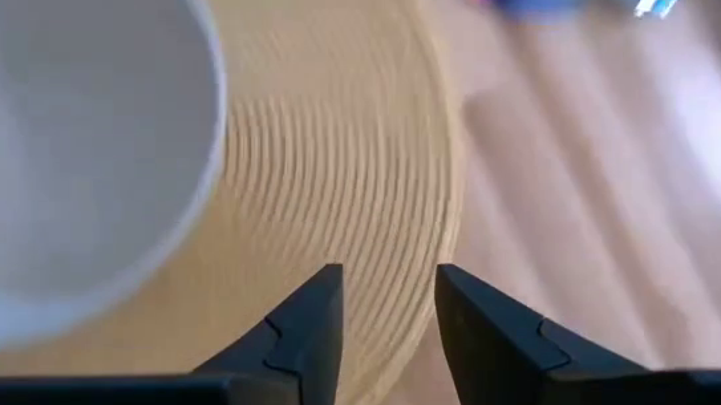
Query: Work out how far the spot at [677, 335] is from the camera's viewpoint.
Result: About 22.3 cm.
Query: Would you say the spot at [271, 177] sits under 30 cm away from the camera? (Y/N)
Result: Y
Query: Depth check: is the spot at [600, 133] in front of the spot at [260, 325] from the camera's point of view? (Y/N)
Result: N
Query: Is the separation between the spot at [246, 380] and the camera under 2 cm? (Y/N)
Result: N
Query: Is the spot at [486, 324] less than 5 cm away from where the picture was taken? (Y/N)
Result: N
